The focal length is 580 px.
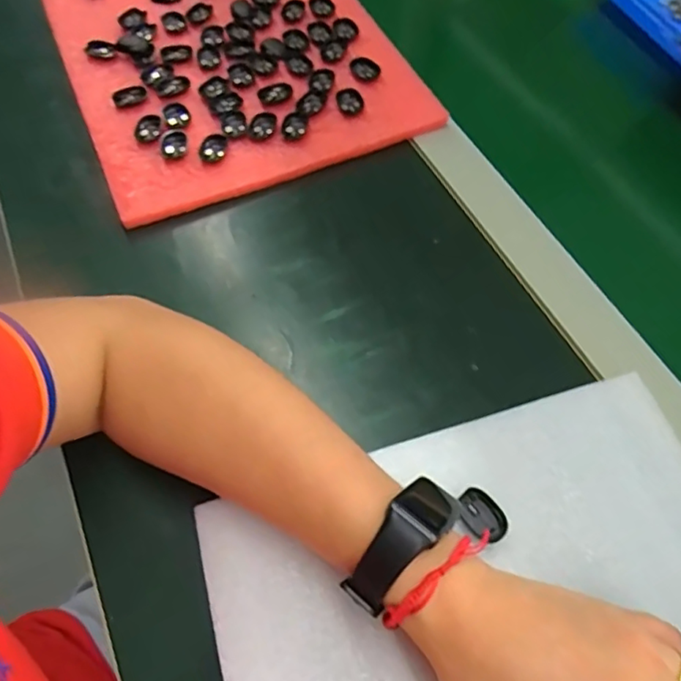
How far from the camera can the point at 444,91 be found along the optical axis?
114.1 cm

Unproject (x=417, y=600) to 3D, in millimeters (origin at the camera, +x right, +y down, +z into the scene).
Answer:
(31, 103, 229)

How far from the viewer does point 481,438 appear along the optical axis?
319mm

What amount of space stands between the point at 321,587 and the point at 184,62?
0.42 meters

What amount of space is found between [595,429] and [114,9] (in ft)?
1.75

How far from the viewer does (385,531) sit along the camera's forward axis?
237 millimetres

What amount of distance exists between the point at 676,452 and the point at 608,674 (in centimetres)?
16.3

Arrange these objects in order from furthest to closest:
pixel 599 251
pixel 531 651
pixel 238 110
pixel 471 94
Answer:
pixel 471 94
pixel 599 251
pixel 238 110
pixel 531 651

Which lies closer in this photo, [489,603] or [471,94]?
[489,603]

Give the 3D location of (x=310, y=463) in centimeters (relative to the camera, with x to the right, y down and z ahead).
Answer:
(-1.3, 5.6, 26.1)

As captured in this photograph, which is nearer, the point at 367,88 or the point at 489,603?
the point at 489,603

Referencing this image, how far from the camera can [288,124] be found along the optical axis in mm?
442

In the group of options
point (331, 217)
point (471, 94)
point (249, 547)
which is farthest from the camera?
point (471, 94)

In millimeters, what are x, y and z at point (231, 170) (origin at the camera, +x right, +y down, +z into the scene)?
(-79, -124, 423)

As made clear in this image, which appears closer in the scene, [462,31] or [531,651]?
[531,651]

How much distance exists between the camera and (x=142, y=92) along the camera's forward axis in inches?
18.23

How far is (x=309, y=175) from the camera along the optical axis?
42.9 centimetres

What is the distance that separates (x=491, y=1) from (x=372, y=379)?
867mm

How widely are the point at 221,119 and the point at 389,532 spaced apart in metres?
0.35

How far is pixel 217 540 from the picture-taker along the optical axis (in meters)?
0.29

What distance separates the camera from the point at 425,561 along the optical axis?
23.7 cm

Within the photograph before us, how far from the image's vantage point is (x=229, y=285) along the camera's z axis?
388mm

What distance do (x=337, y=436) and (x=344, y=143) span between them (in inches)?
9.82
